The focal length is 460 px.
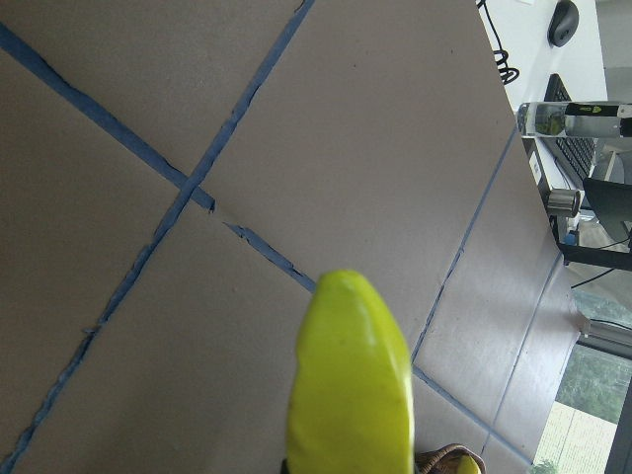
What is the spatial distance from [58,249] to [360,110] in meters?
0.283

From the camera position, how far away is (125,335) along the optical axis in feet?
0.986

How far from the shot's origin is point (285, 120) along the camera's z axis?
366mm

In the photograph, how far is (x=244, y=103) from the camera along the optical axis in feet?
1.100

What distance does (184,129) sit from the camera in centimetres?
30.5

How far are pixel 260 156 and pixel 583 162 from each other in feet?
4.070

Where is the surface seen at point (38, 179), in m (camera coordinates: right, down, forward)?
(-0.151, -0.033, 0.248)

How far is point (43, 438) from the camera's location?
27.4 cm

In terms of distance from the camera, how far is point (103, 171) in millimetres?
272

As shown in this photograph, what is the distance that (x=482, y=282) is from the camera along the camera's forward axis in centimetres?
71.0

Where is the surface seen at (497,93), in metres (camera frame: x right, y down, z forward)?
(0.248, -0.201, 0.630)

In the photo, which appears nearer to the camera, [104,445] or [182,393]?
[104,445]

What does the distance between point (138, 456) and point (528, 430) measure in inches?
39.00

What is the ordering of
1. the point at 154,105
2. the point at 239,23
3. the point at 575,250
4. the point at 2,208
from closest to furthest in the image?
the point at 2,208 → the point at 154,105 → the point at 239,23 → the point at 575,250

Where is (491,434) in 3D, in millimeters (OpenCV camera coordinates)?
(330, 370, 867)

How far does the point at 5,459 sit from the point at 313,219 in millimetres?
272

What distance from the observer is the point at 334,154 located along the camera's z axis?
0.414 meters

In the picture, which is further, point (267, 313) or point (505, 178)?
point (505, 178)

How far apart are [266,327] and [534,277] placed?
2.241 feet

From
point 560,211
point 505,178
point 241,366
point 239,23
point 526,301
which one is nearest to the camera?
point 239,23

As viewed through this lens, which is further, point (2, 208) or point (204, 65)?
point (204, 65)

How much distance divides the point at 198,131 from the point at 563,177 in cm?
119.6

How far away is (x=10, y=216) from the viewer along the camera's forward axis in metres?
0.241
